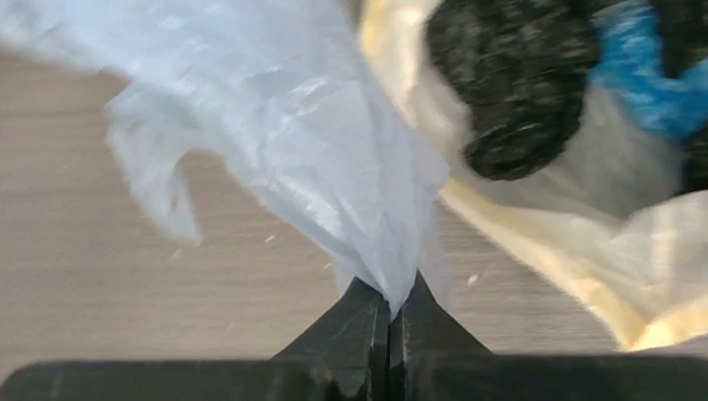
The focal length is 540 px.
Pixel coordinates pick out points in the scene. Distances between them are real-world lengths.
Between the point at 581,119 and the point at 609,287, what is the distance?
0.402 feet

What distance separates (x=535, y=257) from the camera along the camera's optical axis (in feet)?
1.00

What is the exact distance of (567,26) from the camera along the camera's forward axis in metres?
0.32

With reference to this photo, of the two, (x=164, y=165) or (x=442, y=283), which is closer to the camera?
(x=442, y=283)

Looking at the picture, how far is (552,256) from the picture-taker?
0.30 metres

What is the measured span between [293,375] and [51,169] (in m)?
0.49

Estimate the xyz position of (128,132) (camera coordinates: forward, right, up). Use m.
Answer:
(0.445, -0.178, 0.054)

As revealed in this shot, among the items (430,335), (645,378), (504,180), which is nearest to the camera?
(645,378)

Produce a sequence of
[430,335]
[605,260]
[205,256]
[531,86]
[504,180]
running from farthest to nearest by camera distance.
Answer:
[205,256] → [504,180] → [531,86] → [605,260] → [430,335]

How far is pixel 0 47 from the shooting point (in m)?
0.46

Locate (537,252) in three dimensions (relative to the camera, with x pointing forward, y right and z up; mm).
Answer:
(304, 107, -30)

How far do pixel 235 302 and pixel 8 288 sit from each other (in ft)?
0.64

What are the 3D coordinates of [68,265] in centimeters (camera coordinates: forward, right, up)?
(45.8, -23.0, -5.3)

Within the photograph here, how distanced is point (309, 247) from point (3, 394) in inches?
15.25

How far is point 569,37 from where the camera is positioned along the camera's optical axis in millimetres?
323

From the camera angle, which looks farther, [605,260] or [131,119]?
[131,119]

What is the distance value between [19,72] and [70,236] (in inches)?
5.49

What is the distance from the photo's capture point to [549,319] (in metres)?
0.39

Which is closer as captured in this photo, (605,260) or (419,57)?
(605,260)

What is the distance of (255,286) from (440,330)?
0.35 metres

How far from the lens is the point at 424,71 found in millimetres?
381

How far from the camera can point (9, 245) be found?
466 millimetres

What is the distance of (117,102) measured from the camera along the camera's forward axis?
444 mm
